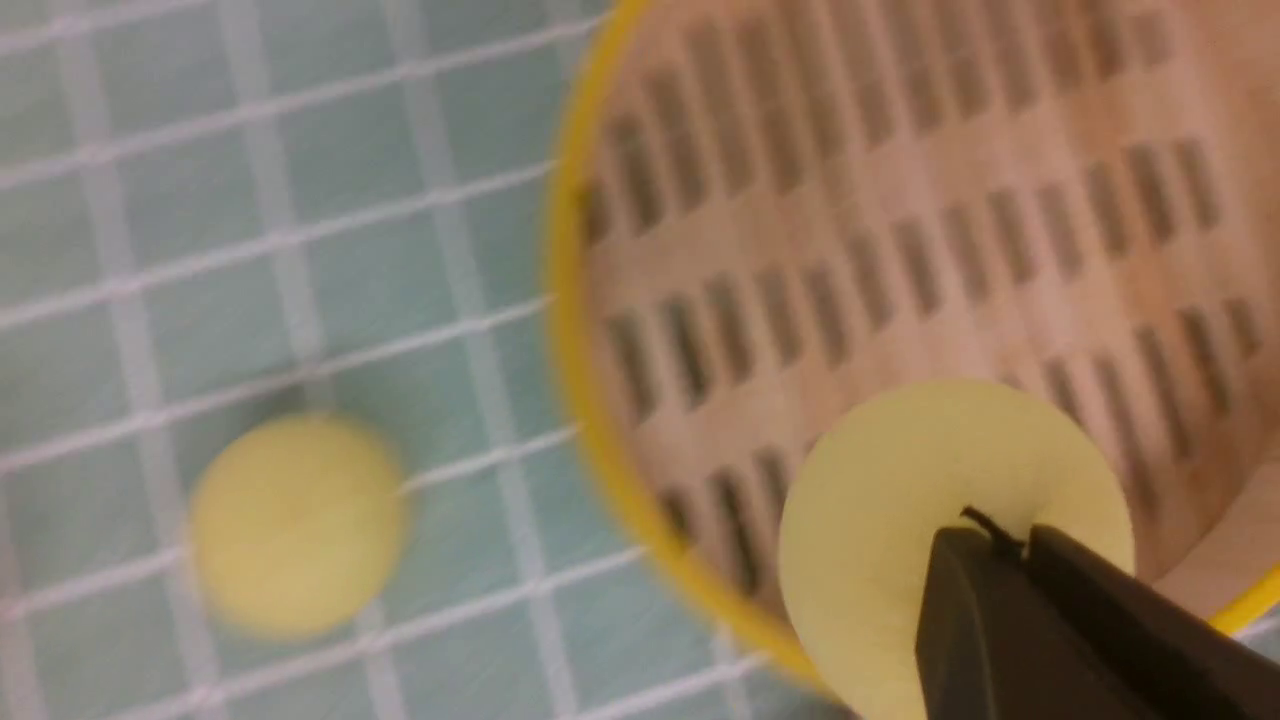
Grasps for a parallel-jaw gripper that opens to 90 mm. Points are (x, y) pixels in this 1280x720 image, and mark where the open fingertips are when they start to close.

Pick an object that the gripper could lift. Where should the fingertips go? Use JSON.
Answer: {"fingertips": [[294, 387], [344, 657]]}

